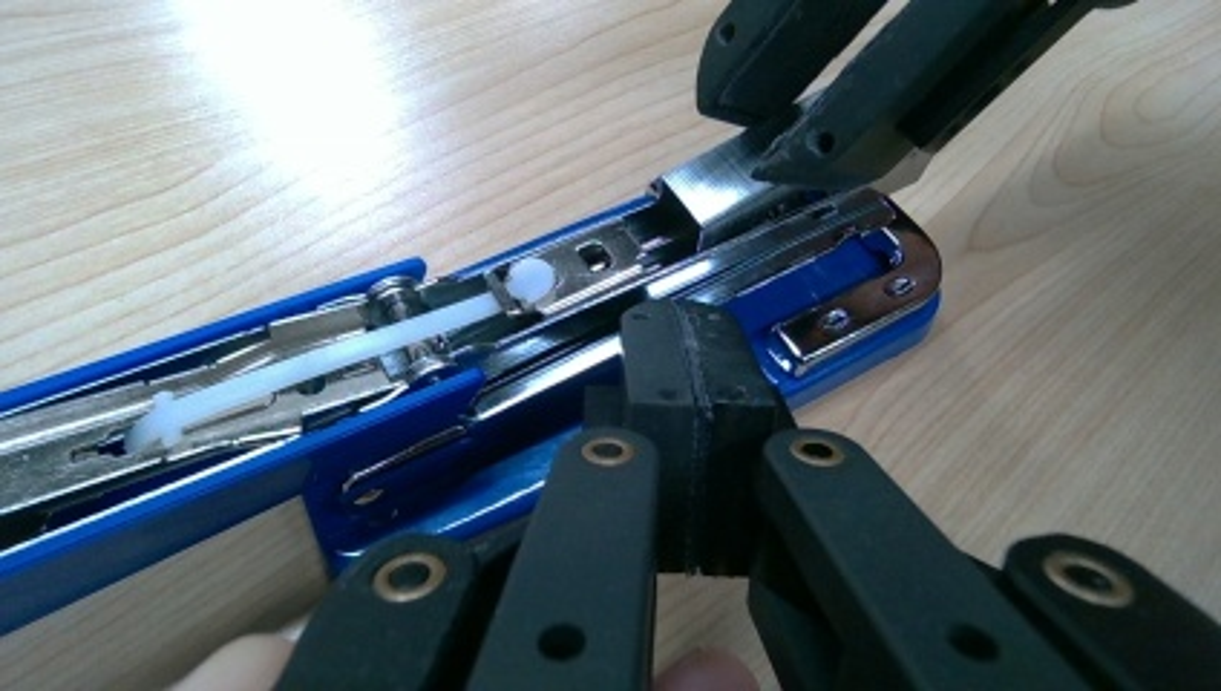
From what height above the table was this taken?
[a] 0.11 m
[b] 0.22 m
a
